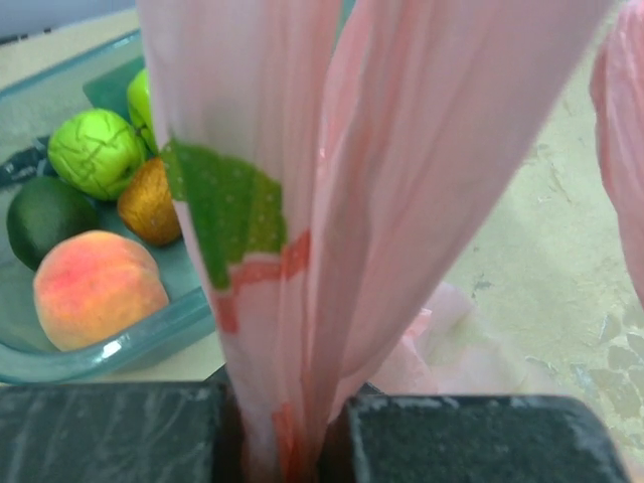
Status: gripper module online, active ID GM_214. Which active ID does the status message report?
GM_214

Give me the depth of the crackled lime-green apple seen at 98,151.
about 30.2 centimeters

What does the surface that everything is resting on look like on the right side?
Pale, worn and chipped

Depth to the dark green avocado seen at 46,213, please.
about 27.8 centimeters

the depth at the surface at 486,329?
about 28.0 centimeters

Depth-wise, which is further back, the surface at 44,406 or the surface at 70,189?
the surface at 70,189

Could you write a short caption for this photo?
A gripper holds a pink plastic bag beside a tray of fruit.

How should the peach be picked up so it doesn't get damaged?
Gently, with a light grip

